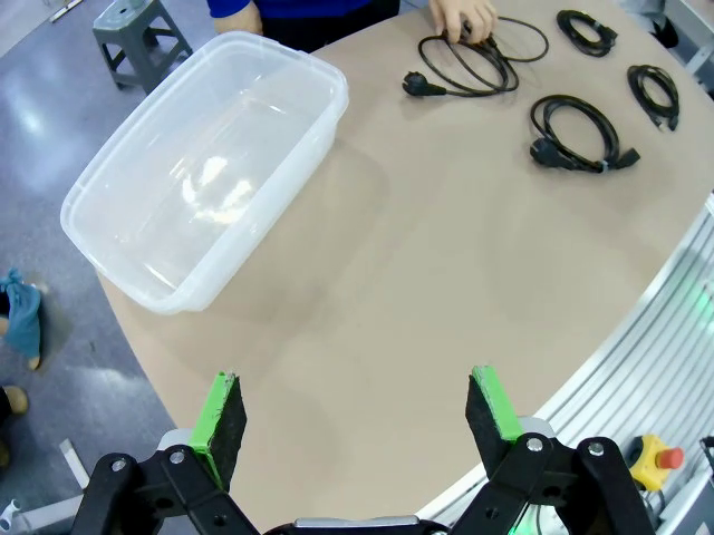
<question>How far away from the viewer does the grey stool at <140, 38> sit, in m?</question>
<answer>Approx. 1.329m</answer>
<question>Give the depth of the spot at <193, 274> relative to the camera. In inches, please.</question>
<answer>Approx. 14.1in</answer>
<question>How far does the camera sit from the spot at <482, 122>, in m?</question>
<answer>Approx. 0.542m</answer>
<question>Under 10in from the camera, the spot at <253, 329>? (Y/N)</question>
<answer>N</answer>
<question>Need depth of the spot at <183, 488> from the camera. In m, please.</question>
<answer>Approx. 0.081m</answer>
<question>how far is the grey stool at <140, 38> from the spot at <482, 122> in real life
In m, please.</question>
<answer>Approx. 1.557m</answer>
